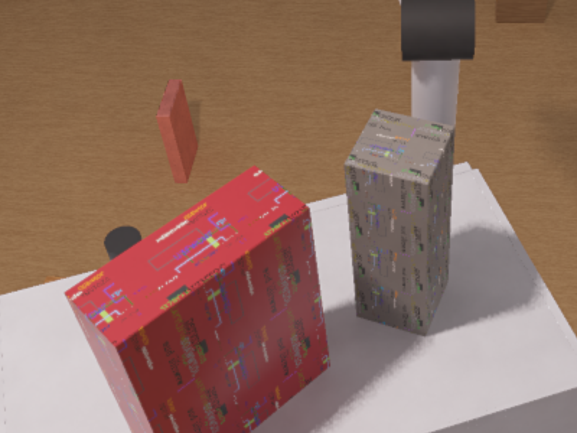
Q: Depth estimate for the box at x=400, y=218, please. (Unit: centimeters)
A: 69.9
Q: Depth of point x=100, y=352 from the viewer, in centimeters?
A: 63.9
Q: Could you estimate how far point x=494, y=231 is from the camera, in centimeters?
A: 87.8
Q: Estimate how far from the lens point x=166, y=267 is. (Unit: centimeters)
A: 61.6
